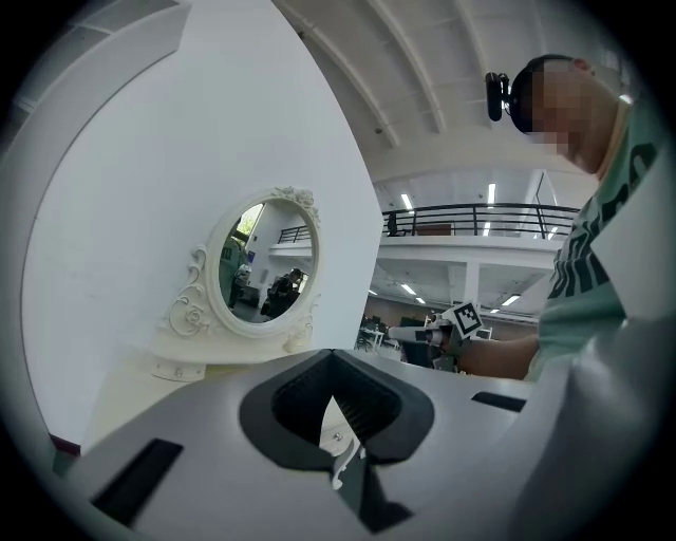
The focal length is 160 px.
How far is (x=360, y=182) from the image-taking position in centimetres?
113.0

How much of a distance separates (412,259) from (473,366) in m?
3.077

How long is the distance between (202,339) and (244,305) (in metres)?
0.208

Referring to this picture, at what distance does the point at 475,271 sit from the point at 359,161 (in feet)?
8.217

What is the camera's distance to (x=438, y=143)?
340.7 cm

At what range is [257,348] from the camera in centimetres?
60.9

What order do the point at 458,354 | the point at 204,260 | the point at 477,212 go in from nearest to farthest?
the point at 458,354
the point at 204,260
the point at 477,212

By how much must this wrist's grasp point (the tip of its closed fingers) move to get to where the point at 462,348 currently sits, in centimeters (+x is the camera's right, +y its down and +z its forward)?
(22.5, 9.1, 12.5)

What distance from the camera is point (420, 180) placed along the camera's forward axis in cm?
399.2

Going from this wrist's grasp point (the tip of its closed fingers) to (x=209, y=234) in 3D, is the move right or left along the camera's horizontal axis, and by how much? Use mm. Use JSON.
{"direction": "left", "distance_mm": 444}

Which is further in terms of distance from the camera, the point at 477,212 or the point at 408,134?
the point at 408,134

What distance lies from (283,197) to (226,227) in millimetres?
274

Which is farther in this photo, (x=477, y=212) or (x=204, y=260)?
(x=477, y=212)

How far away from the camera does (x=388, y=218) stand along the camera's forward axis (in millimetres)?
3999

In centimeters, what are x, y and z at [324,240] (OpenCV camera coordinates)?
(-6.8, -16.6, 86.1)

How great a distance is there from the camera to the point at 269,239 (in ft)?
2.180

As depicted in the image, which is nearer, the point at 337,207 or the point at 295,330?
the point at 295,330

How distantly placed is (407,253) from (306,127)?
2.916 m

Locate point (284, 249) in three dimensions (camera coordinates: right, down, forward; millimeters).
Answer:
(-247, -98, 726)

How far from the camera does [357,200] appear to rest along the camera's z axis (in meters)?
1.101

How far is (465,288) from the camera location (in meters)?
2.164

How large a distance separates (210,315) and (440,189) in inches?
224.90

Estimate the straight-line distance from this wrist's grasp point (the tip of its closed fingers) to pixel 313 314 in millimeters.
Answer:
759

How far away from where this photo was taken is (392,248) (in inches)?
131.55

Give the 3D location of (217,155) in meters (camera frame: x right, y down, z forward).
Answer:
(-0.445, -0.426, 0.430)

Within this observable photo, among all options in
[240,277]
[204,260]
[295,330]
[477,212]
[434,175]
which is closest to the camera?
[204,260]

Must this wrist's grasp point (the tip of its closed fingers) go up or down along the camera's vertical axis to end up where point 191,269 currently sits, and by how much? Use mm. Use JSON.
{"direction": "up", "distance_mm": 56}
